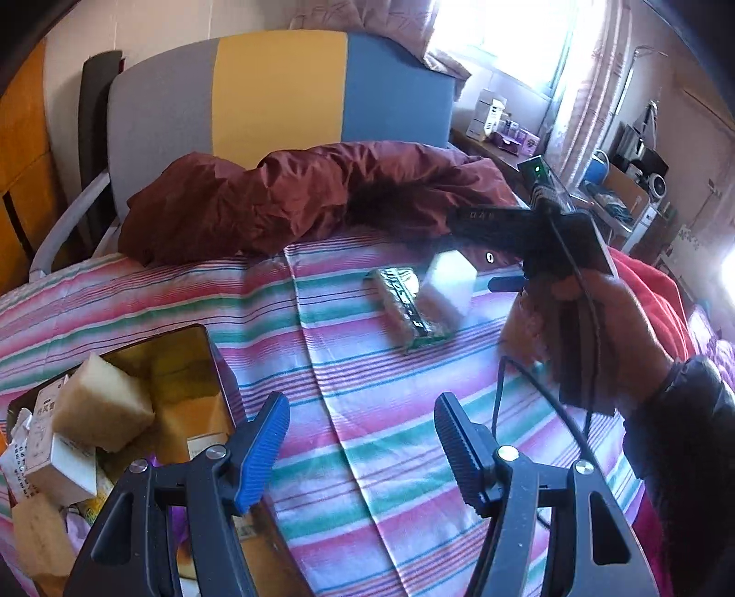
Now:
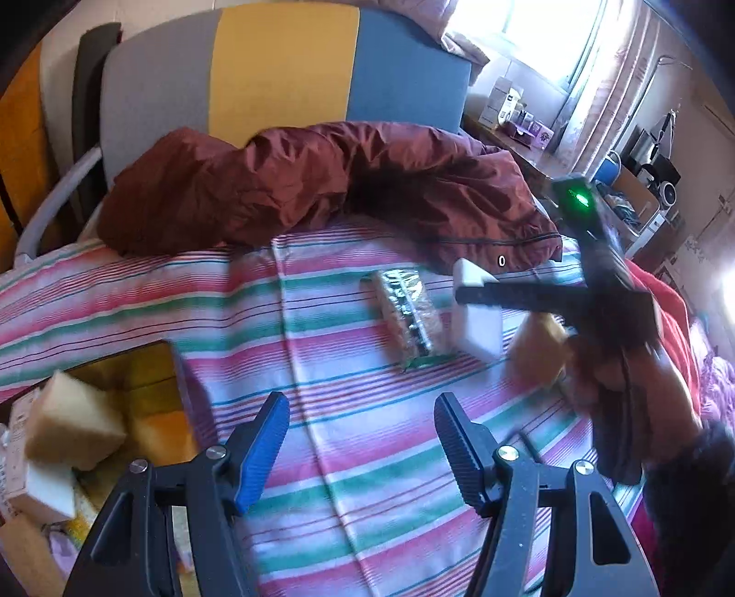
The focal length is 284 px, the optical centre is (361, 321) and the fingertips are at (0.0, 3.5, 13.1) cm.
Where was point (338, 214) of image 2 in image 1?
[340, 225]
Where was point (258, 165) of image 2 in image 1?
[271, 181]
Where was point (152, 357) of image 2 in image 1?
[184, 343]
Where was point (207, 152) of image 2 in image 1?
[222, 172]
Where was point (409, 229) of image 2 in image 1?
[403, 234]
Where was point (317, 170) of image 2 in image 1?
[320, 186]
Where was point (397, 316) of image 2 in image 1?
[397, 305]
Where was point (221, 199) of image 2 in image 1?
[240, 212]
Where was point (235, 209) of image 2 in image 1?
[252, 221]
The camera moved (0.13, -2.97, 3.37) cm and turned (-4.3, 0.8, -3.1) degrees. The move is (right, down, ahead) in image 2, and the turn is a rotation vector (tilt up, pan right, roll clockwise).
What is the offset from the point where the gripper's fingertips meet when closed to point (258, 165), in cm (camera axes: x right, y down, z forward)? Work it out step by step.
Same point in image 1: (271, 181)
Lens distortion: too large to triangulate
Depth ~ 19.6 cm
Right of the camera ~ -8.4 cm
Down from the camera ~ -12.8 cm
From the fingertips = (right, down, depth) - fingertips = (-8.4, -12.8, 19.6) - (0.0, 3.5, 13.1) = (-8.4, -16.3, 6.5) cm
Between the fingers? no
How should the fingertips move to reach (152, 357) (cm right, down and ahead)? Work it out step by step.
Same point in image 1: (184, 343)
Lens distortion: too large to triangulate
Depth ~ 15.3 cm
Right of the camera ~ -14.2 cm
Down from the camera ~ 2.4 cm
From the fingertips = (right, down, depth) - fingertips = (-14.2, 2.4, 15.3) - (0.0, 3.5, 13.1) = (-14.2, -1.1, 2.2) cm
Between the fingers? no
